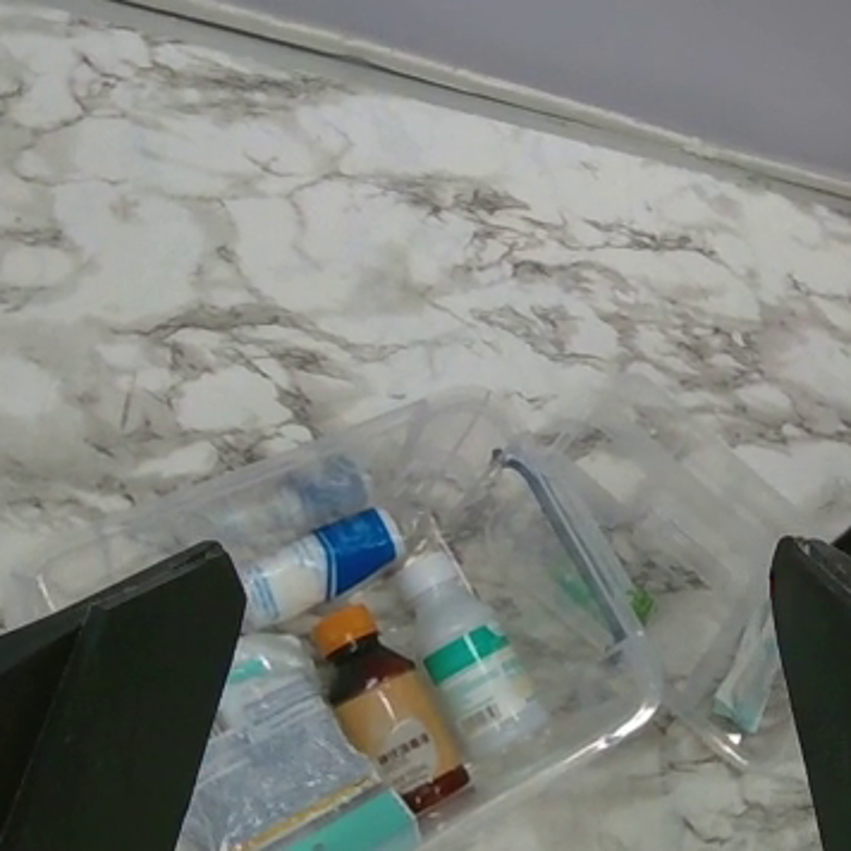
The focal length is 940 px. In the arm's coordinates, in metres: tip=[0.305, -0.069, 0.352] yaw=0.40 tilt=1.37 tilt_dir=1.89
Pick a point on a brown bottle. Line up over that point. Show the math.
Brown bottle: pixel (378, 694)
Going straight down, the gripper lands at: (285, 790)
Offset right in the picture ≈ 0.036 m
Offset up in the picture ≈ 0.042 m
Picture right, in the arm's axes = (cos(yaw), sin(yaw)) = (cos(0.40), sin(0.40)) = (0.921, 0.389)
Picture up, in the arm's axes = (-sin(yaw), cos(yaw)) = (-0.389, 0.921)
Move = offset right × picture right + offset up × picture up = 0.036 × (0.921, 0.389) + 0.042 × (-0.389, 0.921) = (0.017, 0.053) m
Target = tip + move = (0.305, -0.069) + (0.017, 0.053) = (0.322, -0.016) m
Distance to move = √(0.017² + 0.053²) = 0.056 m
Already lined up (within 0.02 m)? 0.056 ≥ 0.02, so no
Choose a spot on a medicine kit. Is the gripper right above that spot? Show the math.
Medicine kit: pixel (388, 572)
Going straight down, the gripper lands at: (285, 790)
Offset right in the picture ≈ 0.045 m
Offset up in the picture ≈ 0.116 m
Picture right, in the arm's axes = (cos(yaw), sin(yaw)) = (cos(0.40), sin(0.40)) = (0.921, 0.389)
Picture up, in the arm's axes = (-sin(yaw), cos(yaw)) = (-0.389, 0.921)
Move = offset right × picture right + offset up × picture up = 0.045 × (0.921, 0.389) + 0.116 × (-0.389, 0.921) = (-0.004, 0.124) m
Target = tip + move = (0.305, -0.069) + (-0.004, 0.124) = (0.301, 0.055) m
Distance to move = √((-0.004)² + 0.124²) = 0.124 m
Lined up (within 0.02 m)? 0.124 ≥ 0.02, so no
